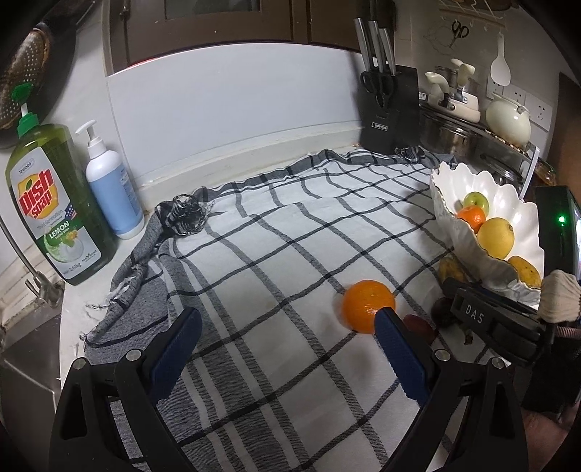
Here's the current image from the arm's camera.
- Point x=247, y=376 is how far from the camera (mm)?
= 152
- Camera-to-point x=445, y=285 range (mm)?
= 182
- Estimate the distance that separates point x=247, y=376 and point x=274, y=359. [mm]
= 26
